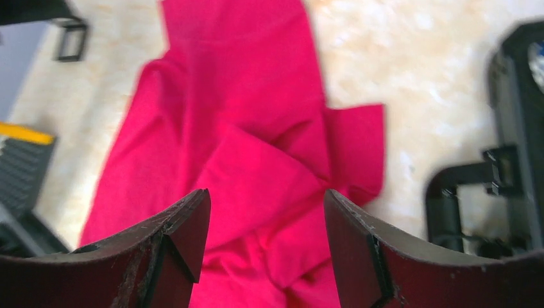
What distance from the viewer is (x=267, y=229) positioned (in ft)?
0.94

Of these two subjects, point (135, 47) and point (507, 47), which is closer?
point (507, 47)

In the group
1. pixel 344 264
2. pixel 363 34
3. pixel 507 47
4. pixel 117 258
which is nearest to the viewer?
pixel 117 258

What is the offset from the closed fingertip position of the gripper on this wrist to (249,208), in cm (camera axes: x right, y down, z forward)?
(-1.8, 3.1, 12.1)

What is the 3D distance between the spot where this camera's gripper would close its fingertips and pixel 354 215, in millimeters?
58

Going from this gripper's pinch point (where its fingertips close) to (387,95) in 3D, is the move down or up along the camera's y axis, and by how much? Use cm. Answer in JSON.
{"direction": "up", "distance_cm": 8.1}

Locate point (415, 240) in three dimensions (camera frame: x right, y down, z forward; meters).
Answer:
(0.043, 0.025, 0.082)

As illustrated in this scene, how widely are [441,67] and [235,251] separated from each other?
0.28 meters

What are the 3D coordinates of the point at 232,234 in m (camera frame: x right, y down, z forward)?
(-0.039, 0.078, 0.275)

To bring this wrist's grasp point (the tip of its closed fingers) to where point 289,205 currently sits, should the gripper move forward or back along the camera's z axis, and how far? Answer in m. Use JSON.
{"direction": "forward", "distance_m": 0.111}

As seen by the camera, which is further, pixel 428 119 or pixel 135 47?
pixel 135 47

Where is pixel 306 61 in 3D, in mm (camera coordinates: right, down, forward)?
(38, -106, 311)

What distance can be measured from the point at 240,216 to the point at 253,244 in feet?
0.15

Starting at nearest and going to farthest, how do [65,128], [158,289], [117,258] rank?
[117,258] → [158,289] → [65,128]

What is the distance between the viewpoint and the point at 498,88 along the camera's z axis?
0.21 meters

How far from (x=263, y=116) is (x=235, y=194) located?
0.10 meters

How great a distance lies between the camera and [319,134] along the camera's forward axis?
0.895ft

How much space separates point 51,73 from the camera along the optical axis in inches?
21.02

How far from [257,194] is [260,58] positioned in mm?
170

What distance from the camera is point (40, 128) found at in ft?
1.69

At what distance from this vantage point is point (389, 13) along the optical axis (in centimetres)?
28.7

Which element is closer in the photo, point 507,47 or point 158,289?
point 158,289

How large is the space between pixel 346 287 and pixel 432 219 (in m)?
0.16

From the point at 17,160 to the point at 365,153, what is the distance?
1.927ft

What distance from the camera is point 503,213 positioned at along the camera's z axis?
221 millimetres

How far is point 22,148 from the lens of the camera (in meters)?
0.49

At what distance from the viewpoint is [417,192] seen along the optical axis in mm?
248
